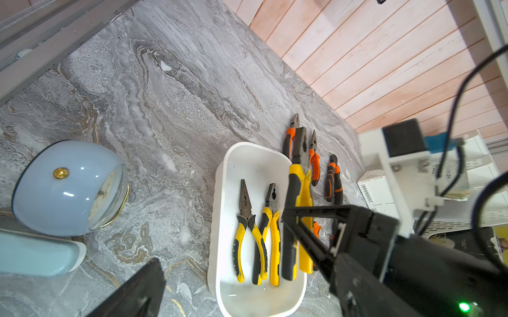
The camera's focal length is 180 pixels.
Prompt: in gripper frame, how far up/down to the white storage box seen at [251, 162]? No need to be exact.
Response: Down: 8 centimetres

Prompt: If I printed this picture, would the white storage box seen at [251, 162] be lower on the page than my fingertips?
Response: No

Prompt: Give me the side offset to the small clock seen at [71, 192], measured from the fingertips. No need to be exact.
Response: Left: 15 centimetres

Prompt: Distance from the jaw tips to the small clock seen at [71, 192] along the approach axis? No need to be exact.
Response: 6 centimetres

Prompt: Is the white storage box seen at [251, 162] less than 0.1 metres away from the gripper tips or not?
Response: No

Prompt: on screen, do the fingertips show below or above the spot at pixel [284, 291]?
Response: Above

